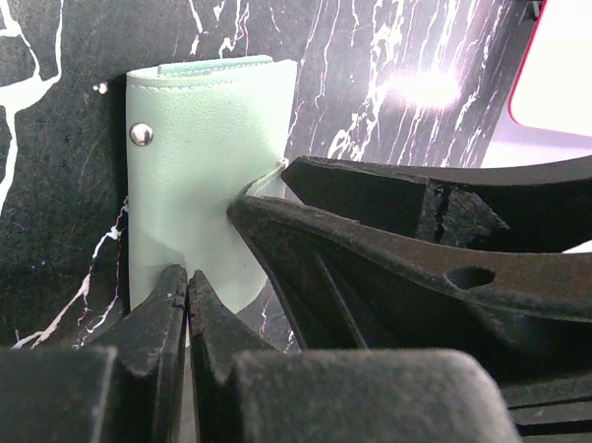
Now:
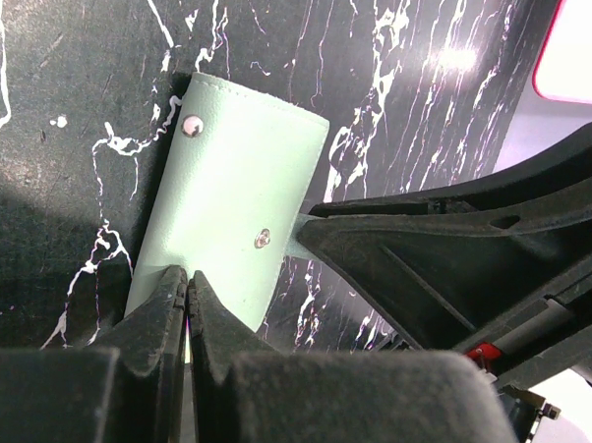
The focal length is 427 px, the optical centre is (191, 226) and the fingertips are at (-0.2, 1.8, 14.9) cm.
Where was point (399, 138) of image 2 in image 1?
[390, 149]
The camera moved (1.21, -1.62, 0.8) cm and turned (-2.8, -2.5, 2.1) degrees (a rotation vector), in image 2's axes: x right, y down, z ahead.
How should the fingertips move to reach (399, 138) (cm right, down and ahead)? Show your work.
In image 1: (390, 149)
Lens distortion: small
Corrected for the turn = (390, 149) rotated by (2.8, 2.5, -2.1) degrees = (412, 117)
Parallax in y = 117 - 138 = -21 px
Pixels from centre = 117 - 226 = -109 px
Depth = (focal length × move down - pixels from centre × move ahead) / parallax = (427 × (-1.62) - (-109) × 0.8) / (-21) = (-691.74 - (-87.2)) / (-21) = -604.54 / (-21) = 28.8 cm
Right of the camera ≈ 14.2 cm
Down from the camera ≈ -5.9 cm
Offset = (right, down, depth) - fingertips = (14.2, -5.9, 28.8) - (-0.2, 1.8, 14.9) = (14.4, -7.7, 13.9) cm
Is that point where the fingertips would close? no
